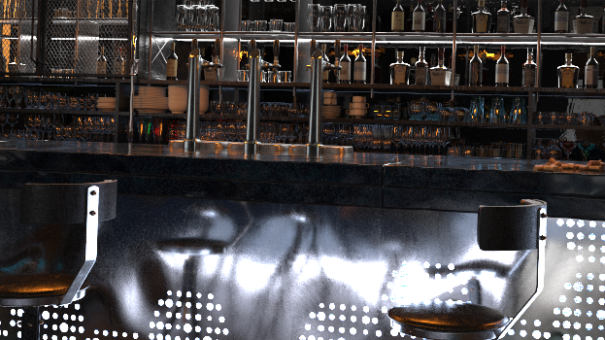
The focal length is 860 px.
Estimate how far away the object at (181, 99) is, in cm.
635.2
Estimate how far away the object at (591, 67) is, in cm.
583.1
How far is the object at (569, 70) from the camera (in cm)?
585.3
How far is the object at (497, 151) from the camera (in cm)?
586.3
